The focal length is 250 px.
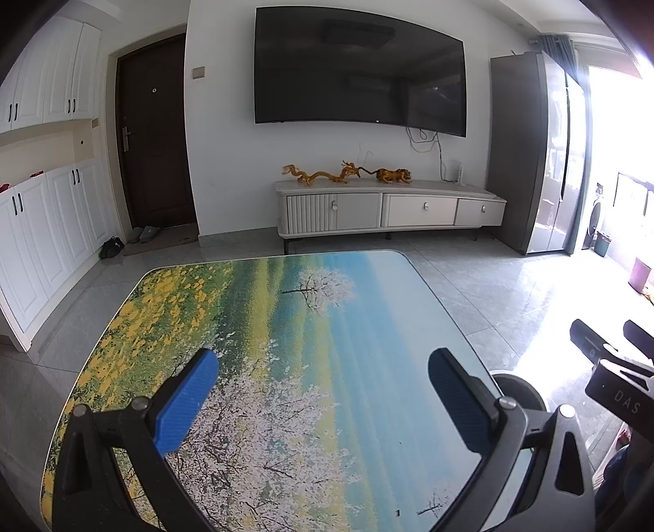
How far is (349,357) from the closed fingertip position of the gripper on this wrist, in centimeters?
17.7

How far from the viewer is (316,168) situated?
5.103 feet

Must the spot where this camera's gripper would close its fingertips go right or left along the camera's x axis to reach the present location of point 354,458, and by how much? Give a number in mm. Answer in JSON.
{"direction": "right", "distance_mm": 28}

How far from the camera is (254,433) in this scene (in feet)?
0.670

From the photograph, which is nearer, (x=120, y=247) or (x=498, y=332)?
(x=498, y=332)

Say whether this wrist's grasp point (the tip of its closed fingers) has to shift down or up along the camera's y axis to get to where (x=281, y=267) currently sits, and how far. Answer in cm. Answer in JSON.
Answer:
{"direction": "up", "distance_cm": 5.0}

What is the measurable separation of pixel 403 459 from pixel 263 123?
1.629 meters

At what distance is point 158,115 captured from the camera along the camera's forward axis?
1560 mm

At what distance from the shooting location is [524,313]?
100.9 cm

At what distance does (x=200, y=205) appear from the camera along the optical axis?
1.554 meters

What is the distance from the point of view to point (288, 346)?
311 mm

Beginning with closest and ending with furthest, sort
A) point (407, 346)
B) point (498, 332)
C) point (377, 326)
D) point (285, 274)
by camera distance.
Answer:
point (407, 346) → point (377, 326) → point (285, 274) → point (498, 332)

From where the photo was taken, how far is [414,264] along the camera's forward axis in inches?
56.93

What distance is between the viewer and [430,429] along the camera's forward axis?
0.661ft

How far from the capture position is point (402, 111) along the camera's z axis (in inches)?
55.17

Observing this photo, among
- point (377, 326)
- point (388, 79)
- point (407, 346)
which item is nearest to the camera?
point (407, 346)

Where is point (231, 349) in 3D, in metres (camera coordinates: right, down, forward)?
(-0.119, 0.096, 0.302)

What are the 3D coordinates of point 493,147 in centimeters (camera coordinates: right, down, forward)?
(151.8, -114.8, 164.2)

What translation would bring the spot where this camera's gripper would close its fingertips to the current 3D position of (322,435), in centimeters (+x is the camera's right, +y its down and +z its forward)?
(-0.1, 11.8, 7.6)

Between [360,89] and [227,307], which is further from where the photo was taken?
[360,89]

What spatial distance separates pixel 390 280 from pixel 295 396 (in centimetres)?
27.1

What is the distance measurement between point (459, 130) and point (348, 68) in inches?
38.20

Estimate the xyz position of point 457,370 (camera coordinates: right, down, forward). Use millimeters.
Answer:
(48, 34, 76)

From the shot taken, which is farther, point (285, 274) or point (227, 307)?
point (285, 274)

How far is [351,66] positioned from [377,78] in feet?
0.633

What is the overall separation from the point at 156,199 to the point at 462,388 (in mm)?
2627

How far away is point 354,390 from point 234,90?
1.714m
